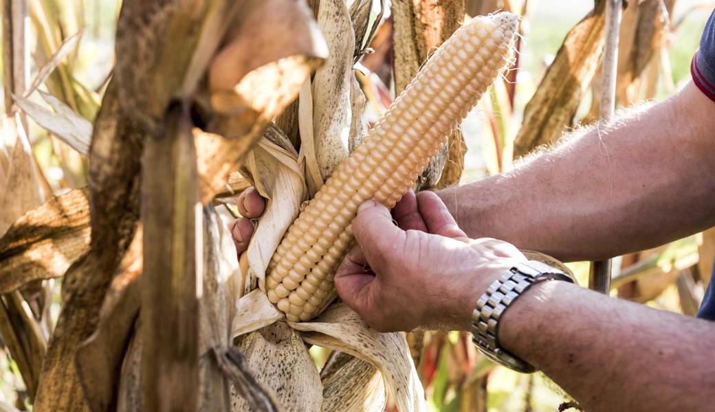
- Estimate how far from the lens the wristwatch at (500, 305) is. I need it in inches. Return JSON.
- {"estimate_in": 21.7}
